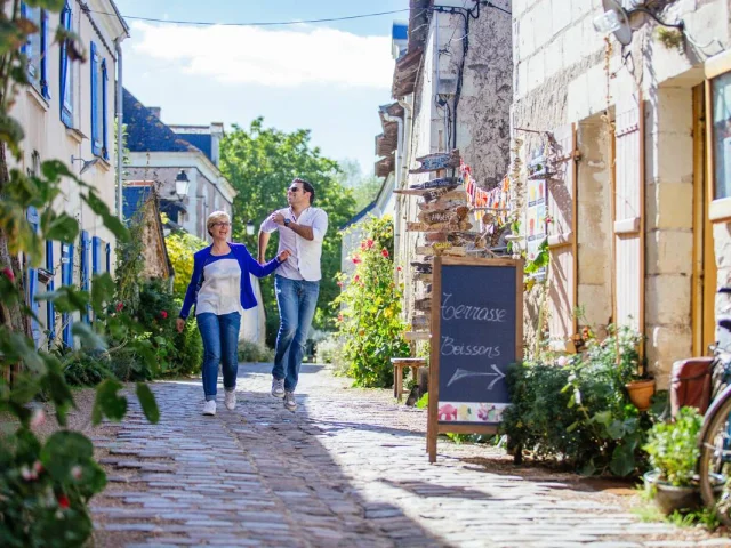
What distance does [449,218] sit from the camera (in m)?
10.6

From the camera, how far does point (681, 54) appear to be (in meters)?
6.09

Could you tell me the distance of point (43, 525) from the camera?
10.8ft

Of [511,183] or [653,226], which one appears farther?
[511,183]

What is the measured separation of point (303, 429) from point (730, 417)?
4.01 m

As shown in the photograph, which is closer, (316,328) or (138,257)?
(138,257)

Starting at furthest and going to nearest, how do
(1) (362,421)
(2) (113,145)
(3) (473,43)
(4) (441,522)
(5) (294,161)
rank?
(5) (294,161)
(2) (113,145)
(3) (473,43)
(1) (362,421)
(4) (441,522)

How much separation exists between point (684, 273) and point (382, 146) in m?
17.7

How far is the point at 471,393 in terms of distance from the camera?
680 centimetres

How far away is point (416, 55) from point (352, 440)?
11.3 m

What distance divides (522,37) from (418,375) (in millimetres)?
3945

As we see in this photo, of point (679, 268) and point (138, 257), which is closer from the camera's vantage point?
point (679, 268)

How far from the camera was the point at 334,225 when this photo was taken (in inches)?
2062

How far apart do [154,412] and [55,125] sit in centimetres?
1005

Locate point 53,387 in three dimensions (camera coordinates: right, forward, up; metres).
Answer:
(-0.99, 3.50, -0.36)

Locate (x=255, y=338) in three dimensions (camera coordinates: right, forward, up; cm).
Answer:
(-410, 4112, -240)

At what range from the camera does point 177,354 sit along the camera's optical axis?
17984mm

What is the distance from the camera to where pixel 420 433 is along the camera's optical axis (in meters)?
8.41

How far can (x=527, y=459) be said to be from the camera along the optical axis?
22.9ft

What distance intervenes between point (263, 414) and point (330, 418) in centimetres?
57

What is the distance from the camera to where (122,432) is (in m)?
7.61

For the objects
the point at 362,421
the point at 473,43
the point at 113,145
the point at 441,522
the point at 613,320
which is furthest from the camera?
the point at 113,145

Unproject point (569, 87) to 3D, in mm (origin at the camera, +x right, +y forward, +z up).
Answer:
(1469, 7965, 1346)
